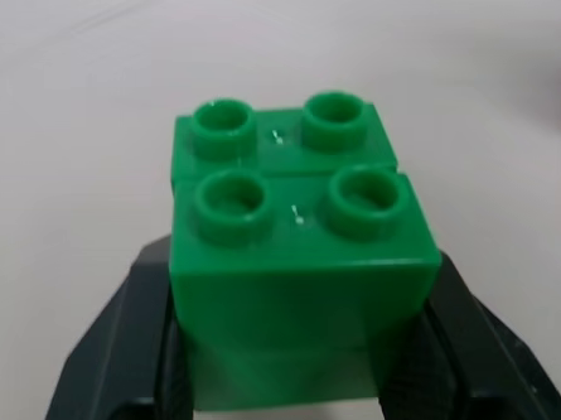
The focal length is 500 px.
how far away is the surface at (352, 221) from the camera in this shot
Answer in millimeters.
65 millimeters
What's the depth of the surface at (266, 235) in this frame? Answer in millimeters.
66 millimeters
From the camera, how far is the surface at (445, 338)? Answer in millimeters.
65 millimeters
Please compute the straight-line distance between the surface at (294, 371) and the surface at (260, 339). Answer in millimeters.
10 millimeters
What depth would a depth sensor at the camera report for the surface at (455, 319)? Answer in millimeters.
68 millimeters
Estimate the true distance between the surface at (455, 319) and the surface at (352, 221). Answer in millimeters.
19 millimeters
